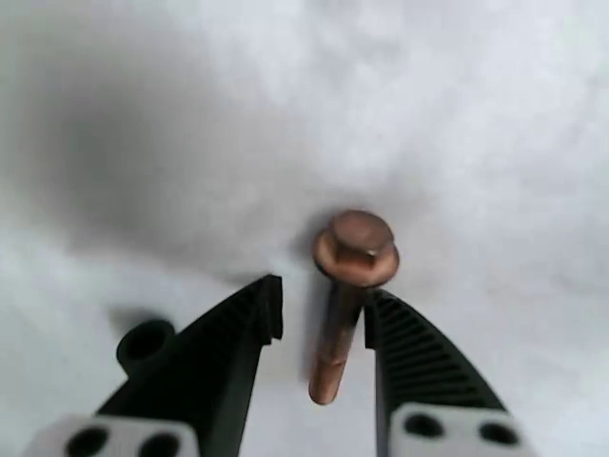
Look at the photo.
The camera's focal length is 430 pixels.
depth of point [528, 109]

The photo places point [528, 109] at a depth of 101 mm.

I want to know how far the copper-coloured hex-head bolt at [353, 249] is from the camera.

The photo places the copper-coloured hex-head bolt at [353, 249] at a depth of 117 mm.

Hey, which is nearer the camera, point [60, 109] or point [479, 321]?

Comparing how far point [60, 109] and point [479, 321] are from the camera, the nearer is point [60, 109].

is point [405, 296] more distant from the lens than point [563, 159]

Yes

How far from the copper-coloured hex-head bolt at [353, 249] is point [543, 195]?

distance from point [543, 195] to the copper-coloured hex-head bolt at [353, 249] is roughly 52 mm

